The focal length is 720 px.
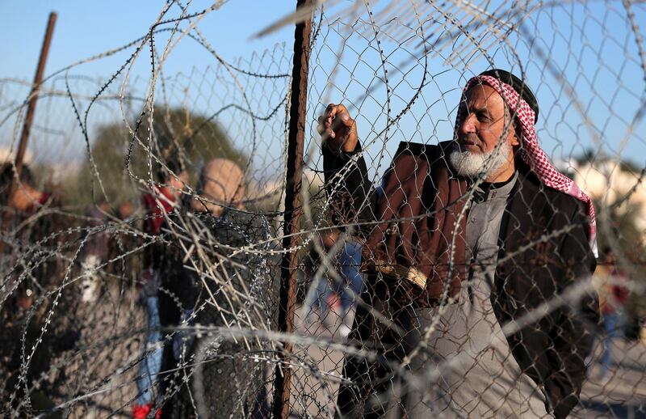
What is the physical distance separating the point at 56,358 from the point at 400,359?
3.40 meters

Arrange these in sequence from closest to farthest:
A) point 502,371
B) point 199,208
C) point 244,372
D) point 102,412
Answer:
point 502,371
point 244,372
point 199,208
point 102,412

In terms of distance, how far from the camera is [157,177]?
763 centimetres

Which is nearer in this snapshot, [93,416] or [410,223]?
[410,223]

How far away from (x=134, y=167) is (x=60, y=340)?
2.93 metres

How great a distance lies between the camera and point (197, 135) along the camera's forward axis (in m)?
5.54

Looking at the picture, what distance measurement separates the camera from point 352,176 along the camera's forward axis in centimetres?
287

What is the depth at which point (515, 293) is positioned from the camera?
238 centimetres

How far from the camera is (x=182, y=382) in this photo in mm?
2572

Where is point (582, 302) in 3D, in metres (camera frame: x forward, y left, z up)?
(2.33, -0.84, -0.30)

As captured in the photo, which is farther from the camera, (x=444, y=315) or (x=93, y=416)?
(x=93, y=416)

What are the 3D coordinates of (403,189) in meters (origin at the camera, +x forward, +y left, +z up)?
(2.78, -0.31, 0.08)

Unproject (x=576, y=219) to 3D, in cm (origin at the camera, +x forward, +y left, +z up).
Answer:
(242, -85, -3)

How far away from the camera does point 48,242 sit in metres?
5.64

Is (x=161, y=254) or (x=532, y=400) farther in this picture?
(x=161, y=254)

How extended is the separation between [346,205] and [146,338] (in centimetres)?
204

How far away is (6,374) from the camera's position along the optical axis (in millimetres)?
4891

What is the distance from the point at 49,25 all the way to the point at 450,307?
5294 mm

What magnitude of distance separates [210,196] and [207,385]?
1187 millimetres

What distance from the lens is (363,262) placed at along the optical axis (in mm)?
2725

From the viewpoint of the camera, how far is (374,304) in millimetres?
2799

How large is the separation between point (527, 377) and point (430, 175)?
81cm

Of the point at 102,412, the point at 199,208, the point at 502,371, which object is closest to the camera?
the point at 502,371
